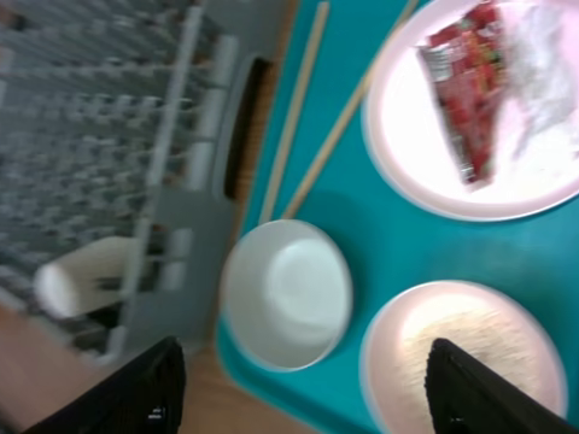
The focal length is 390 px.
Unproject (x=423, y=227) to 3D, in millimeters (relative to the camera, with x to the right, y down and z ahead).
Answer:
(108, 8, 311)

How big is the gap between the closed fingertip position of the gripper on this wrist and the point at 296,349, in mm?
247

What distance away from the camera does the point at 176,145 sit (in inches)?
13.78

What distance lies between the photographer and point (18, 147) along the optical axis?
639 millimetres

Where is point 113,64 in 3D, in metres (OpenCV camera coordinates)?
(-0.238, -0.208, 0.538)

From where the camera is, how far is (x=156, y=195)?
0.338 meters

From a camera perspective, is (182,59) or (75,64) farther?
(75,64)

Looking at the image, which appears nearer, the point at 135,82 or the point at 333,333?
the point at 333,333

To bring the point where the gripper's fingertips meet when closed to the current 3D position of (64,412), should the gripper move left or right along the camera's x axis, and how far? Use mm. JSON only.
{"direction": "left", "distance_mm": 38}

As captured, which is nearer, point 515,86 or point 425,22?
point 515,86

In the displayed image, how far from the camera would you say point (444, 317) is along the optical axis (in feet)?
0.917

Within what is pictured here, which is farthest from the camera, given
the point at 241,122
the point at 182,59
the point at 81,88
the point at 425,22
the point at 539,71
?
the point at 81,88

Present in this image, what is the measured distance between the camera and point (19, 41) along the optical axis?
61.8 centimetres

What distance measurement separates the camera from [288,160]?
387 millimetres

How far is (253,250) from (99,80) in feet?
1.201

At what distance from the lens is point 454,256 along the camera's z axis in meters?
0.296

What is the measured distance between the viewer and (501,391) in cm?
6.6

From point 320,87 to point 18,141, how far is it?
536 mm

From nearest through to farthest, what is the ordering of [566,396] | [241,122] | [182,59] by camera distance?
[566,396]
[182,59]
[241,122]

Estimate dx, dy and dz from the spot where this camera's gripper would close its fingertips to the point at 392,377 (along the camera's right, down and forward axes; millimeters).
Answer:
(72, 82, 186)

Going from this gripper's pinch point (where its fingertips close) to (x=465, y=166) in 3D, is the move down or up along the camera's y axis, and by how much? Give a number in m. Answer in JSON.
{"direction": "up", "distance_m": 0.072}

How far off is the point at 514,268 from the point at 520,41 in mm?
167

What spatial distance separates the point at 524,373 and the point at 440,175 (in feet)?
0.491

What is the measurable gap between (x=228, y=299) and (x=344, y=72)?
0.234 m

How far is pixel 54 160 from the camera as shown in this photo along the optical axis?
22.89 inches

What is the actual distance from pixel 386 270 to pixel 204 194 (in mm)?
184

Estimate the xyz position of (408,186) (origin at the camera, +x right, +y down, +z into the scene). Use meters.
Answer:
(0.096, -0.025, 0.311)
